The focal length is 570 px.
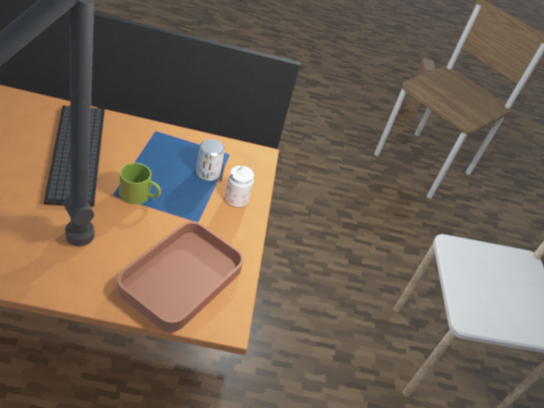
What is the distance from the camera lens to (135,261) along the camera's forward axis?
4.701 feet

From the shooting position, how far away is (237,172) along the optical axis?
5.385 feet

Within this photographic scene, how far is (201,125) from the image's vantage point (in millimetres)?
2204

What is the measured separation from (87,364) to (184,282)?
738 mm

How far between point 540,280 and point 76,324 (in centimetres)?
167.7

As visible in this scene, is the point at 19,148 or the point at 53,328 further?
the point at 53,328

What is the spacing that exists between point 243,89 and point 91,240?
851mm

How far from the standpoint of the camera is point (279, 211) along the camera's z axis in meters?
2.682

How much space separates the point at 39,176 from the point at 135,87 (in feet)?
2.049

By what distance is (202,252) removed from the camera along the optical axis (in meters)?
1.545

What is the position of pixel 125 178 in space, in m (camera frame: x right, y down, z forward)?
(-0.418, -0.073, 1.641)

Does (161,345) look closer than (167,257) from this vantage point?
No

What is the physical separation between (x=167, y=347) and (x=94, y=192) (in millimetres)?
735

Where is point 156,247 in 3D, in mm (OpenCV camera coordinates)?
(-298, 112, 1481)

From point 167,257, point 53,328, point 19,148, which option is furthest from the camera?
point 53,328

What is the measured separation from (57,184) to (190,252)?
0.427 meters

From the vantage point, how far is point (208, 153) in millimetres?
1673

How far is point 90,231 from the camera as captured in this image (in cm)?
147.8

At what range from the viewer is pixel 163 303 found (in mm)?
1410

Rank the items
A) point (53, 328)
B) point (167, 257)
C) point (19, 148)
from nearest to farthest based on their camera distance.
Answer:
point (167, 257), point (19, 148), point (53, 328)

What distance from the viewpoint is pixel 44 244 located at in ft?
4.803

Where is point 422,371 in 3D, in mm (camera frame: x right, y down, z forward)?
(529, 590, 2008)
